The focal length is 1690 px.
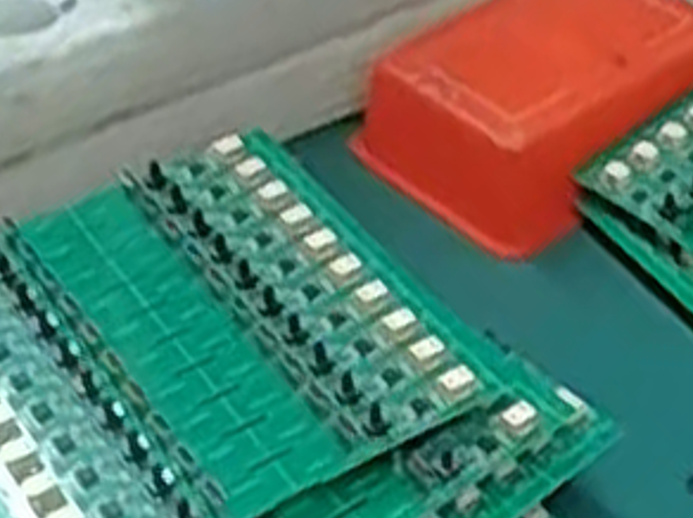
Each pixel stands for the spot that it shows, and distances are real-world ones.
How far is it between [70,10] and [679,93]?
0.220 m

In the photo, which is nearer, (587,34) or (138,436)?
(138,436)

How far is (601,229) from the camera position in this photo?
58.6 cm

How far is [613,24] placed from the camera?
61.8 centimetres

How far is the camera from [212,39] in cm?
60.6

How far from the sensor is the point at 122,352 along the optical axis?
0.469 metres

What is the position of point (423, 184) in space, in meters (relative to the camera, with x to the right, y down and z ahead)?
(0.027, -0.027, 0.599)

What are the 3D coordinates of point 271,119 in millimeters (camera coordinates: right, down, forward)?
(-28, -53, 647)

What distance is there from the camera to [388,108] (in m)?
0.615

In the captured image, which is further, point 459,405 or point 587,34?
point 587,34

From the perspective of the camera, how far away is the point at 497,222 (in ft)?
1.936

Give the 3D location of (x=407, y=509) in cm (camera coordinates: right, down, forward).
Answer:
(1.6, 6.5, 43.7)

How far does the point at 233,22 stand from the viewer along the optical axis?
60.6cm

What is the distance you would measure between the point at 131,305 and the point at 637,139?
0.204 metres

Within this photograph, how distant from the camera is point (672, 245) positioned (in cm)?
56.6

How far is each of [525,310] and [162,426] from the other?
6.84 inches

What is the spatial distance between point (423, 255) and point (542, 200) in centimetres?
4.8

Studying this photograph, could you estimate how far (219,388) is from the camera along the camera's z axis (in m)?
0.458

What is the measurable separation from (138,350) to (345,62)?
0.217 m

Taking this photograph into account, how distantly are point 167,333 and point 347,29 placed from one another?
0.675 ft
